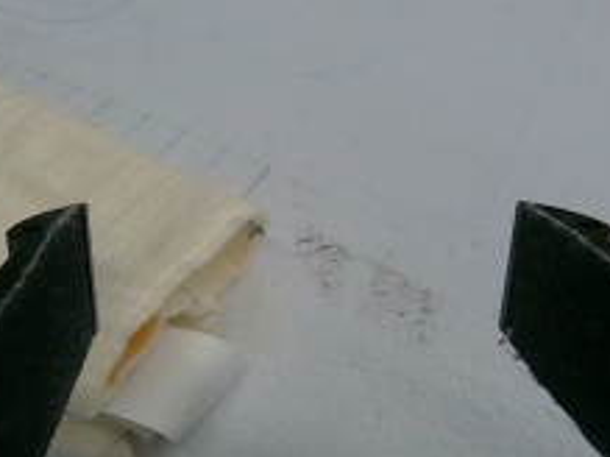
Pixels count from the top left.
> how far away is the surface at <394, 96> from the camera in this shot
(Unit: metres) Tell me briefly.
It's about 0.264m away.
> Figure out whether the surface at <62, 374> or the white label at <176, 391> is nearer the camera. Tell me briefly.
The surface at <62, 374> is nearer the lens.
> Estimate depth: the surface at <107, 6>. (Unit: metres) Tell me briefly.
Approximately 0.304m.
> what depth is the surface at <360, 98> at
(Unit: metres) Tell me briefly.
Maybe 0.261m.
